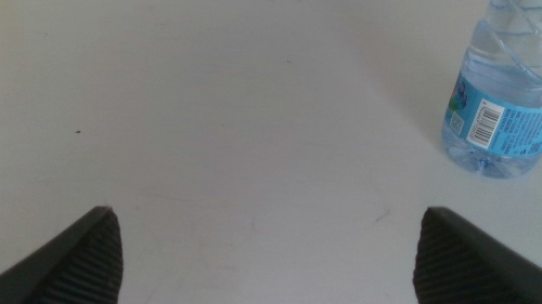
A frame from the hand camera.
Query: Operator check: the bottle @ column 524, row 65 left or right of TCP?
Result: right
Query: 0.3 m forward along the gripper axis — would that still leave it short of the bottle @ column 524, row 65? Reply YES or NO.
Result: NO
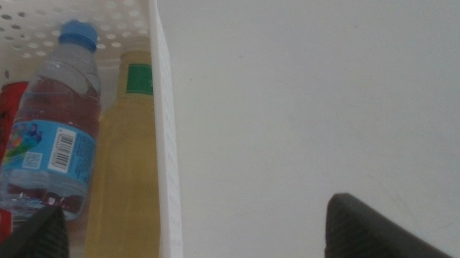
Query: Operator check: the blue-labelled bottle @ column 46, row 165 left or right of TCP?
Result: left
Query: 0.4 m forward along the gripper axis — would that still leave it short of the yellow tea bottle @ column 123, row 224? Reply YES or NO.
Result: NO
